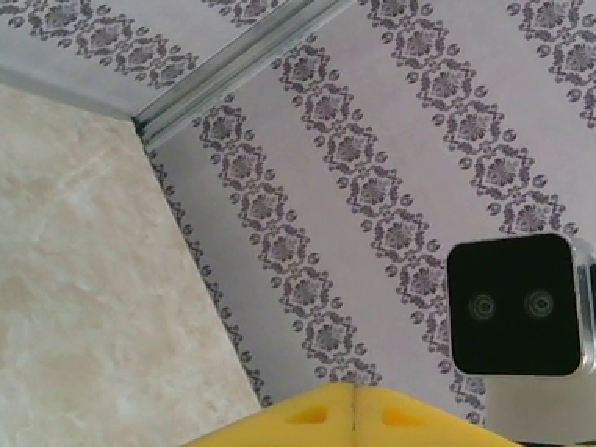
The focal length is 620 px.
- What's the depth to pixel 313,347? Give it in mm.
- About 731 mm.
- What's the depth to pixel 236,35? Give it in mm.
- About 762 mm.
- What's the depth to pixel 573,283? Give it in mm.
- About 171 mm.
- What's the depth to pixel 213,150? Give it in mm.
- About 807 mm.
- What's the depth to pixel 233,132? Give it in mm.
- About 796 mm.
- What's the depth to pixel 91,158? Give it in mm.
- About 650 mm.
